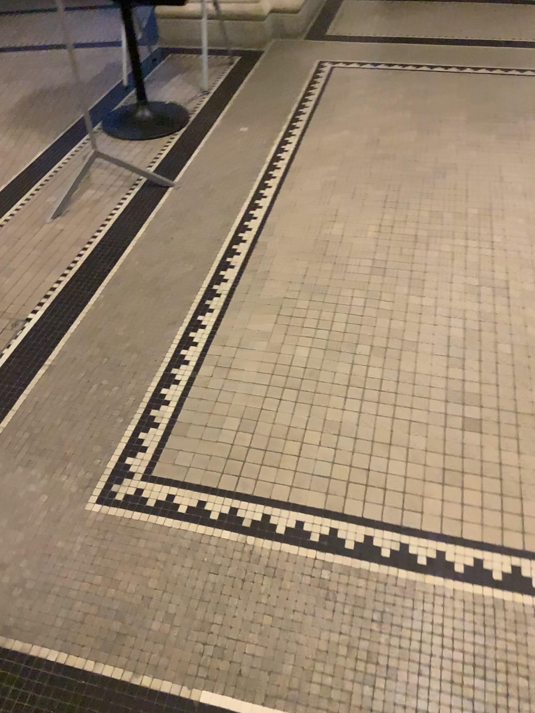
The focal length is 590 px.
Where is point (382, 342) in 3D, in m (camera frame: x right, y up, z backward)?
(0.34, 0.02, -1.76)

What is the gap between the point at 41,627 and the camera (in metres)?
1.20

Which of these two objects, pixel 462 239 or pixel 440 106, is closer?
pixel 462 239

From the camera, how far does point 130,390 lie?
165cm

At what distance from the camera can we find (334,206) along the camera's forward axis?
231cm

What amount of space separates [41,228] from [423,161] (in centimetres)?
161

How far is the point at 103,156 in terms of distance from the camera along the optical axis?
102 inches

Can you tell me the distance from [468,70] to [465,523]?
2860mm

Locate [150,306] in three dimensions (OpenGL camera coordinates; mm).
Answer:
(-377, 139, -1918)

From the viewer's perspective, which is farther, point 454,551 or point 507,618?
point 454,551

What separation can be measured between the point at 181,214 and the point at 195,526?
1.36 meters

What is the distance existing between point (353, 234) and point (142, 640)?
1526mm

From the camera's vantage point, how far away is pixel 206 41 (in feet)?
12.2

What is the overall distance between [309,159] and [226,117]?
62cm

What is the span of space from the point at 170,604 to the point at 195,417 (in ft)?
1.63

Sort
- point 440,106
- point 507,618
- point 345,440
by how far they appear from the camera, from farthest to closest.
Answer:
1. point 440,106
2. point 345,440
3. point 507,618

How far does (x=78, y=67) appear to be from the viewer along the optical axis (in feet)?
11.6

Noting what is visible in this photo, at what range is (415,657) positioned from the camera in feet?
3.72

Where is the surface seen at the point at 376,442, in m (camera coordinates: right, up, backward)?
(0.28, -0.24, -1.50)

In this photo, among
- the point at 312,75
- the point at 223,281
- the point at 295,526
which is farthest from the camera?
the point at 312,75

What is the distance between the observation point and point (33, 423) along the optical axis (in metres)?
1.58

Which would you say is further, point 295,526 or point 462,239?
point 462,239

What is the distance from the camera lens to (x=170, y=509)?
1.38 meters
